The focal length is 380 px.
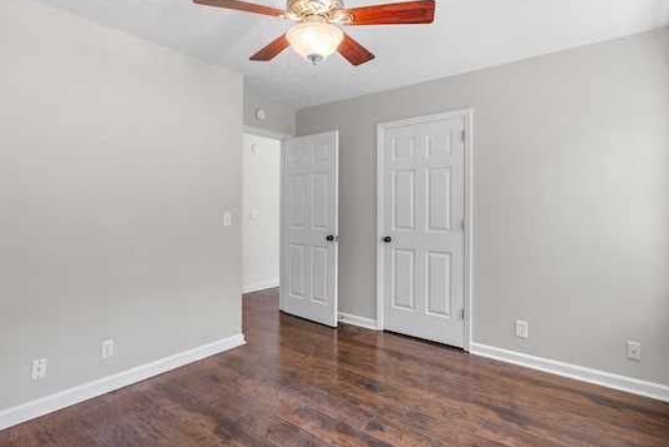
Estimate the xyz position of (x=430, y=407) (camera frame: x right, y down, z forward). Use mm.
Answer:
(583, 1126, 2363)

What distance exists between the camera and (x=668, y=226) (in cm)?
246

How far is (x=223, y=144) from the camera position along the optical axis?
3.12 m

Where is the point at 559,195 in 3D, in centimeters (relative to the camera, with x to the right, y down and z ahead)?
(164, -21, 281)

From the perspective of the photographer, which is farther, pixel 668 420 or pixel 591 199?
pixel 591 199

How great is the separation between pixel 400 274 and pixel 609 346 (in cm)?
161

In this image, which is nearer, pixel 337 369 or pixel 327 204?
pixel 337 369

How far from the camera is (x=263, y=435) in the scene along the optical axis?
2.04 m

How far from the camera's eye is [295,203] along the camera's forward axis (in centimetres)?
416

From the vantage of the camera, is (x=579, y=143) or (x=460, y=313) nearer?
(x=579, y=143)

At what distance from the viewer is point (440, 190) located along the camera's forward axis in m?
3.34

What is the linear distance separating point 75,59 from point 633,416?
398 cm

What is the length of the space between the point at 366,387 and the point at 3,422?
6.91 feet

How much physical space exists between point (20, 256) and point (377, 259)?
2.77 metres

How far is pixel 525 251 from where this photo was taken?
2.97m

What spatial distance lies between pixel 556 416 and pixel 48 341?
3.03 meters

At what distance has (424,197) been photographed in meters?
3.44

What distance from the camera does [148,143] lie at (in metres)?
2.61

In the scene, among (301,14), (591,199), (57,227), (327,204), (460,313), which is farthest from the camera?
(327,204)

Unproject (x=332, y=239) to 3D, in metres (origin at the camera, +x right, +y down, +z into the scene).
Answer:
(-0.02, 0.16, 3.79)

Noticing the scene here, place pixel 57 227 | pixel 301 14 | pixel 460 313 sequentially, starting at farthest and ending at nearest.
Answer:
pixel 460 313
pixel 57 227
pixel 301 14

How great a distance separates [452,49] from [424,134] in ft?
2.76

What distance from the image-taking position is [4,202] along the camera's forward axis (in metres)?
1.98
